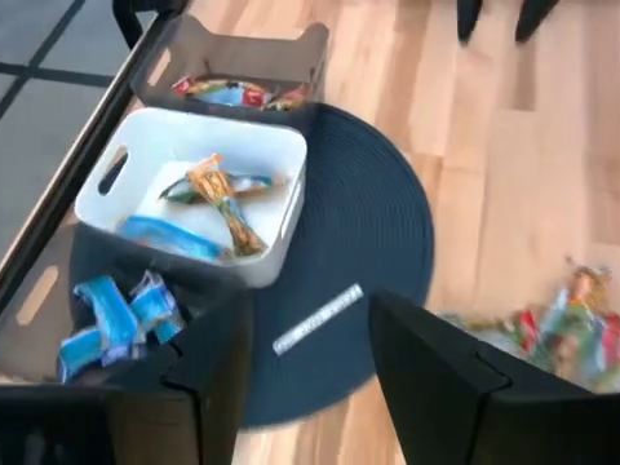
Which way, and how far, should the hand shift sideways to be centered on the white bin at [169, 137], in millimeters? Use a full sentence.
Compared with the fingertips, the white bin at [169, 137] sits off to the side by 125 mm to the left.

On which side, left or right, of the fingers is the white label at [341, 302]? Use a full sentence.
The white label at [341, 302] lies to the gripper's right.

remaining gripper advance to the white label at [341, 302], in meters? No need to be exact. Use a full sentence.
The remaining forward travel before the fingers are even with the white label at [341, 302] is 0.25 m.

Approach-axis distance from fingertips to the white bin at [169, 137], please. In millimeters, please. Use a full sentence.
Ignoring sideways offset, the white bin at [169, 137] is ahead of the fingertips along the gripper's pointing direction by 370 mm.

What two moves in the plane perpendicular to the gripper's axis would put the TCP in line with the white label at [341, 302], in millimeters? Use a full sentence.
The alignment correction needed for the white label at [341, 302] in the gripper frame is 52 mm to the right and 136 mm down.

